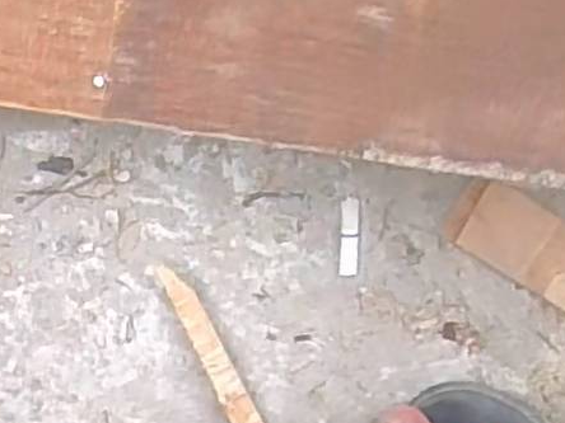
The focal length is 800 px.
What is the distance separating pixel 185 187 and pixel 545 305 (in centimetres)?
20.4

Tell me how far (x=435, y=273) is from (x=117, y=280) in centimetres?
17.1

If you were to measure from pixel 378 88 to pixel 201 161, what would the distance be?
12.3cm

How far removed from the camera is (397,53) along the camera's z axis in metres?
0.335

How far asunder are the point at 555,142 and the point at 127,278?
0.215m

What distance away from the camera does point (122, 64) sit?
12.65 inches

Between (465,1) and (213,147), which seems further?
(213,147)

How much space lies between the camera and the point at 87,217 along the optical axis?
1.374 feet

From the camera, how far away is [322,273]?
0.448 meters

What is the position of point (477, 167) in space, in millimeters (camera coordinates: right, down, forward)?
(75, -18, 346)

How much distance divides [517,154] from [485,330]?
155mm

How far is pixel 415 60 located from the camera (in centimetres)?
33.6

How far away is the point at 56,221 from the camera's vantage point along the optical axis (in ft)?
1.365

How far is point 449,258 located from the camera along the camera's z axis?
0.457 m

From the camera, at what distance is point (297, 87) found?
0.332 meters

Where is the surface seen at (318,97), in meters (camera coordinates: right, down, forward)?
(0.013, -0.047, 0.334)

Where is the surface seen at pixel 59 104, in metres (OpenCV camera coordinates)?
(-0.093, -0.044, 0.321)

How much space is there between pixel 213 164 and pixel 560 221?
0.185 m

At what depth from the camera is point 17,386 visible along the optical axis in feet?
1.396
